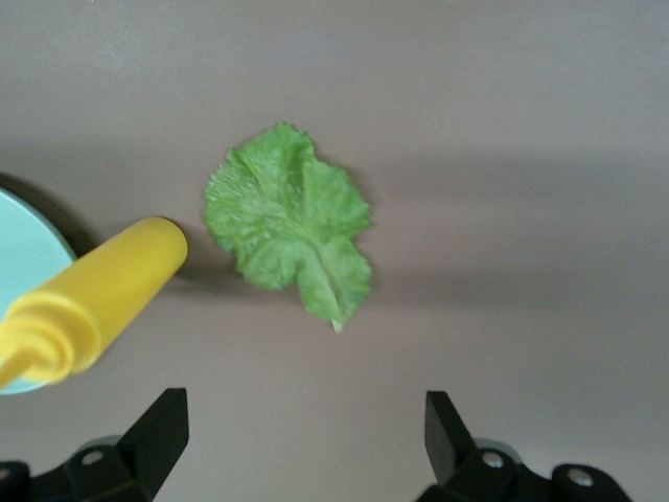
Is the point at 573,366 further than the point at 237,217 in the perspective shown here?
Yes

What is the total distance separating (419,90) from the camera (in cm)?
28.3

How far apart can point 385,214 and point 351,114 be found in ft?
0.260

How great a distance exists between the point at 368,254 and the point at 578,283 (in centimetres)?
17.7

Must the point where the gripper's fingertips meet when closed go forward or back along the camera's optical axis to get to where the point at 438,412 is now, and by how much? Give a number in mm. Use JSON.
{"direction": "back", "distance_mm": 34}

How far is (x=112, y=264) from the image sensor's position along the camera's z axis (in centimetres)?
23.6

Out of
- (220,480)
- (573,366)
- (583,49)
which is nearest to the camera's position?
(583,49)

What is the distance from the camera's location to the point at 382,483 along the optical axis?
1.375 ft

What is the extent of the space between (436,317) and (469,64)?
19.8 centimetres

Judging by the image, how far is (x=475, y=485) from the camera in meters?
0.094

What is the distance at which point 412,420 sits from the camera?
388mm

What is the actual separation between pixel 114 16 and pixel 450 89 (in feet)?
0.765

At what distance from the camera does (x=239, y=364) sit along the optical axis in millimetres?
368

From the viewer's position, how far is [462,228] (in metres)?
0.319

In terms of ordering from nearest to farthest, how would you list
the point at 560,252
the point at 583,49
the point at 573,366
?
1. the point at 583,49
2. the point at 560,252
3. the point at 573,366

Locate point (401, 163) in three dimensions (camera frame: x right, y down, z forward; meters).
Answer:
(0.048, -0.066, 0.301)

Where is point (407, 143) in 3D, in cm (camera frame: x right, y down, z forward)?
(5.1, -8.0, 29.6)

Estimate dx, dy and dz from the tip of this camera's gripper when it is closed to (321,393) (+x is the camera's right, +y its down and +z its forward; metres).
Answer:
(-0.004, 0.072, 0.215)

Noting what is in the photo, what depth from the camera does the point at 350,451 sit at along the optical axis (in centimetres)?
40.4

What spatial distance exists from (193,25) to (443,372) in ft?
1.117

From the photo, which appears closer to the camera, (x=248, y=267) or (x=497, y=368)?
(x=248, y=267)

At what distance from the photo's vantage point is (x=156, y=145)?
299 mm

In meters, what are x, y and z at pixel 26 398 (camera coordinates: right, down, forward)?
(-0.301, 0.141, 0.388)

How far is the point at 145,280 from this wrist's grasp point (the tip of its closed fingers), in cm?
14.7

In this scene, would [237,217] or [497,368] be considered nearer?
[237,217]

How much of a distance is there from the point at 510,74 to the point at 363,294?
7.66 inches

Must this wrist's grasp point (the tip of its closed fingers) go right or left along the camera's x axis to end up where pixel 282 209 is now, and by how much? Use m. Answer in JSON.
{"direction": "left", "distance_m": 0.030}
